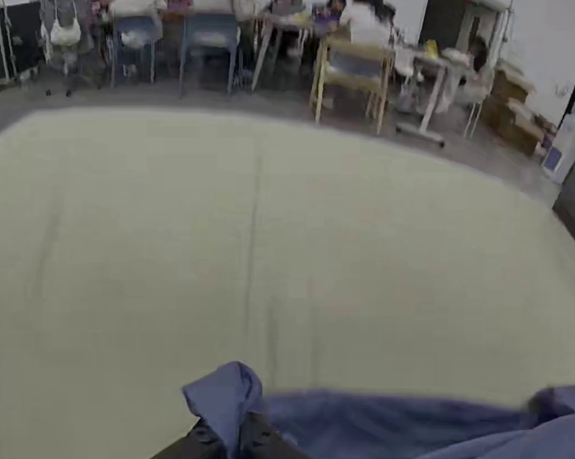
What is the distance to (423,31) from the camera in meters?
4.673

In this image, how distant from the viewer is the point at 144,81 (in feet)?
9.851

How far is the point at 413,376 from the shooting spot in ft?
1.135

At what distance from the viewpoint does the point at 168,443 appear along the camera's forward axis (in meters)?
0.234

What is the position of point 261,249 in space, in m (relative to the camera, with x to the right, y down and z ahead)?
(-0.038, 0.030, 0.467)

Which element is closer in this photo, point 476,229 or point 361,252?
point 361,252

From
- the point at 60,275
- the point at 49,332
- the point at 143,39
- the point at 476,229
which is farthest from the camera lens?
the point at 143,39

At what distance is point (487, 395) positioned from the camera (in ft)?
1.109

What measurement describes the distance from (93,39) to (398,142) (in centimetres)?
315.6

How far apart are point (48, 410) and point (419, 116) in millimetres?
3917

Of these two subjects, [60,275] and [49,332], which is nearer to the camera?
[49,332]

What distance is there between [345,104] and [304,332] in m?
3.185

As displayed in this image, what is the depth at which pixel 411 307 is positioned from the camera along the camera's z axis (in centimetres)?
43.5

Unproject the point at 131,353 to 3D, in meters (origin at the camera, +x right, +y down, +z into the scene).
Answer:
(-0.170, 0.134, 0.299)

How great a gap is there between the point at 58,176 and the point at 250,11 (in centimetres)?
250.5

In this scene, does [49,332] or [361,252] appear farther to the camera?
[361,252]

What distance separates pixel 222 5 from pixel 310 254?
2546 mm

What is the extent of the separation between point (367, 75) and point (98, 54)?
2.737 m

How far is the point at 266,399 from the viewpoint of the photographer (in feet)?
0.888

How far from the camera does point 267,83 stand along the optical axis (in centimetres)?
326.9

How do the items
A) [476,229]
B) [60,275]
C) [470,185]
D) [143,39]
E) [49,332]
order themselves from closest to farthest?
[49,332]
[60,275]
[476,229]
[470,185]
[143,39]

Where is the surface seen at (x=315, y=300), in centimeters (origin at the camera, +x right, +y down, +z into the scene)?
(3.9, 9.3, 41.1)

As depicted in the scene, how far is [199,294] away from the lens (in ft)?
1.255
